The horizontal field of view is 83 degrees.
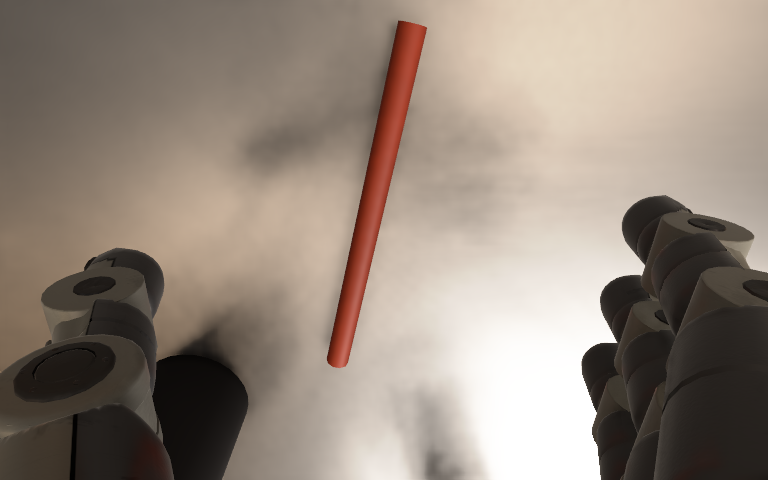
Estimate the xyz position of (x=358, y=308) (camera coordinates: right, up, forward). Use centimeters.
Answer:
(-1.5, -4.1, 25.8)

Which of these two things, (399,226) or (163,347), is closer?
(399,226)

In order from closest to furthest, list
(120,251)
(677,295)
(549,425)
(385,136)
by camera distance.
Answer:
(677,295) → (120,251) → (385,136) → (549,425)

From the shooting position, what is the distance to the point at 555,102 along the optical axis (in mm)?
223

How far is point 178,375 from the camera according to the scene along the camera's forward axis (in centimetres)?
26.6

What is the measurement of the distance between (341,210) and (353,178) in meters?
0.02

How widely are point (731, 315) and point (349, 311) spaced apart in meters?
0.20

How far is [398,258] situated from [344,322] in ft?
0.17

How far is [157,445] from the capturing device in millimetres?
85

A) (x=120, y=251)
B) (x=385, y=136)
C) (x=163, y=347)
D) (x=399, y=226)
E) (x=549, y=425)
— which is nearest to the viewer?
(x=120, y=251)

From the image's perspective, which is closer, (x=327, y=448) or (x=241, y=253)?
(x=241, y=253)

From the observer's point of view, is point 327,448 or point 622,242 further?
point 327,448

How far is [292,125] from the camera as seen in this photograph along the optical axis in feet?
0.74

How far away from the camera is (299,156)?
23.3cm

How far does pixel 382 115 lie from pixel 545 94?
0.280ft

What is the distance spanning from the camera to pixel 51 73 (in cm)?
21.5

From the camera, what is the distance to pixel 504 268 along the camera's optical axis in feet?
0.86

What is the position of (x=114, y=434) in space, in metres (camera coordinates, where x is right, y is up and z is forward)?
(-0.049, -0.036, 0.079)

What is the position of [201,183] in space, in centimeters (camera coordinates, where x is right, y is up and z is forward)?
(-10.1, 3.1, 23.9)

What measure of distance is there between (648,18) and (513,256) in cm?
13.7

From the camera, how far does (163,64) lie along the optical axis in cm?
21.4

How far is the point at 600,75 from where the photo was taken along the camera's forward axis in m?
0.22

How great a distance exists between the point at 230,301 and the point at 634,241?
22.3 cm
